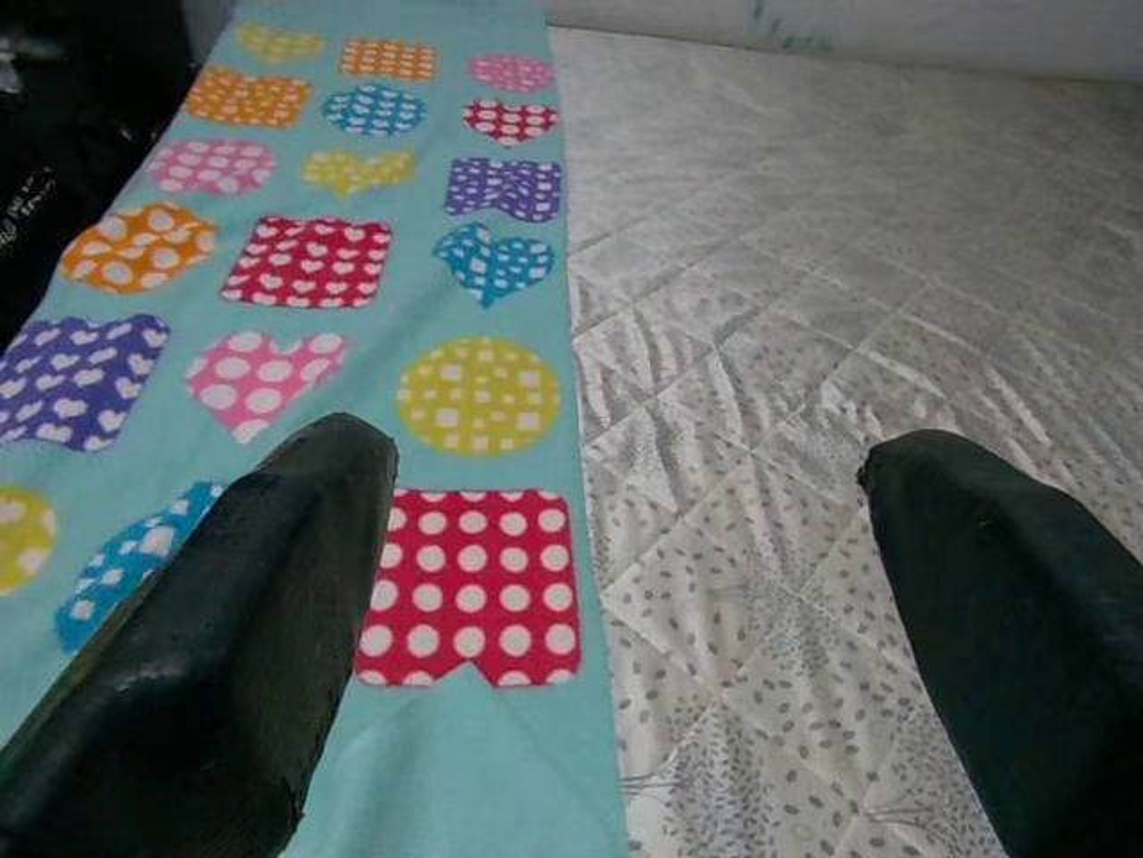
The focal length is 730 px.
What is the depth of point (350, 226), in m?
0.758
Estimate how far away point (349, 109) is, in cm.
93.6
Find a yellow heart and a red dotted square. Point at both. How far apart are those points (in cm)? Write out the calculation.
Yellow heart: at (343, 170), depth: about 83.2 cm
Red dotted square: at (474, 585), depth: about 48.8 cm
Gap in the image plane: about 44.3 cm
Depth gap = 83.2 - 48.8 = 34.4 cm
Total distance = sqrt(gap in the image plane^2 + depth gap^2) = sqrt(44.3^2 + 34.4^2) = 56.1 cm
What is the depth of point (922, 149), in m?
1.115
